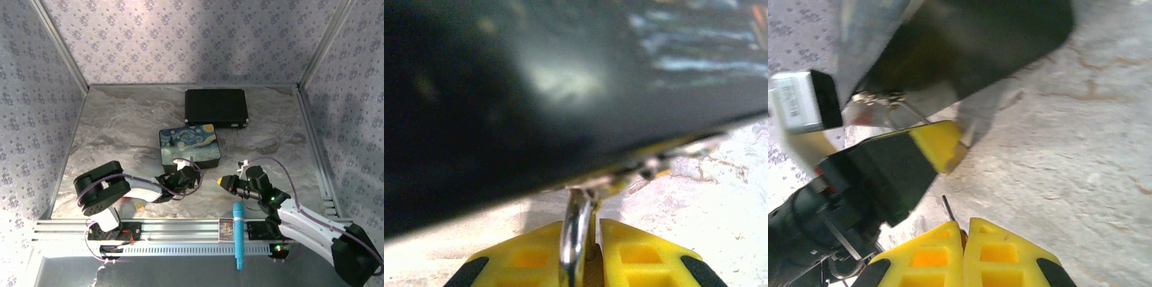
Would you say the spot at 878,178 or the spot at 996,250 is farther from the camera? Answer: The spot at 878,178
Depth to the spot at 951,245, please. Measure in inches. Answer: 2.8 inches
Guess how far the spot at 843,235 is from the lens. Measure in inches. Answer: 5.6 inches
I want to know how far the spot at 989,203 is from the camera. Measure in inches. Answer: 6.8 inches
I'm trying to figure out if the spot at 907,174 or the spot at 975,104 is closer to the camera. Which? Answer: The spot at 907,174
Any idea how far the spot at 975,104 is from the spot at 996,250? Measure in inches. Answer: 5.3 inches
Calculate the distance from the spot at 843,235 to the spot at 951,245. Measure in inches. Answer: 4.0 inches
